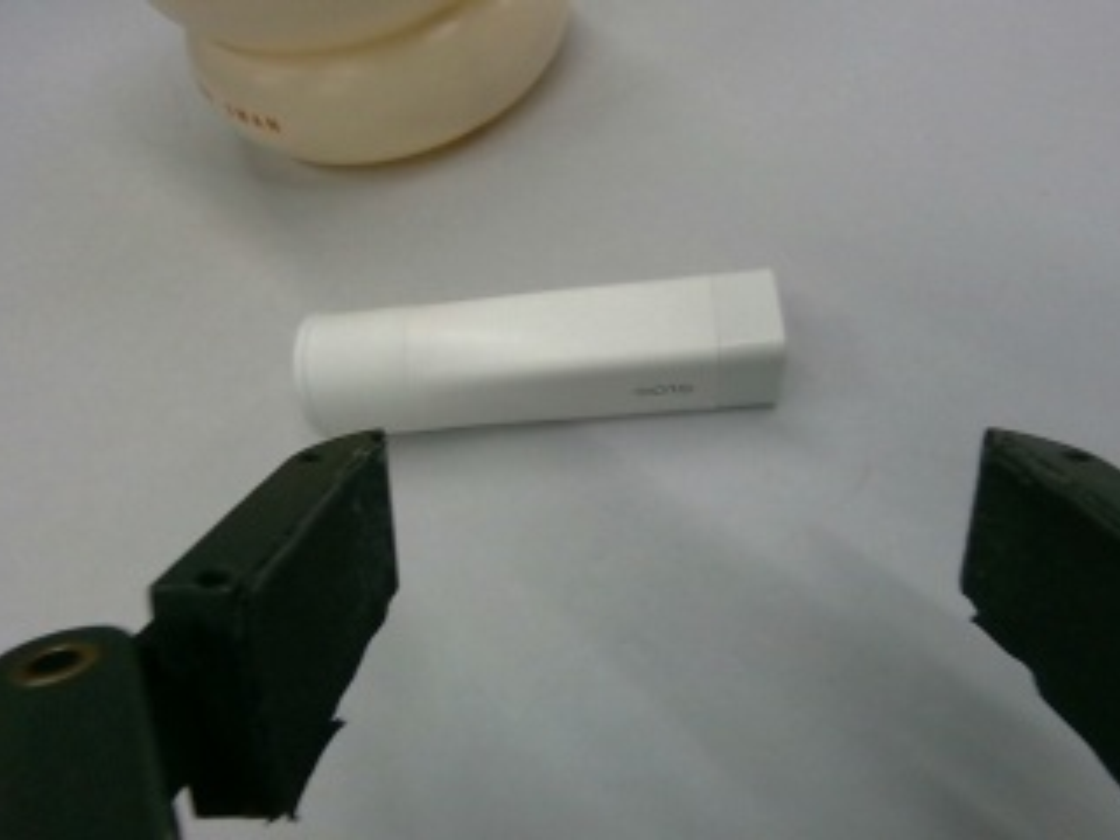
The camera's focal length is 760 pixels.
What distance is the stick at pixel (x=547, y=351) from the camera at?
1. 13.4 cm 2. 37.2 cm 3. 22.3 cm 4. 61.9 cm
1. 13.4 cm

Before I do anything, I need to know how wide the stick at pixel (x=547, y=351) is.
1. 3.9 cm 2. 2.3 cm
2. 2.3 cm

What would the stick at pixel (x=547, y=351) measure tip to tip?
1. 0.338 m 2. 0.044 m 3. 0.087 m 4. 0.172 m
3. 0.087 m

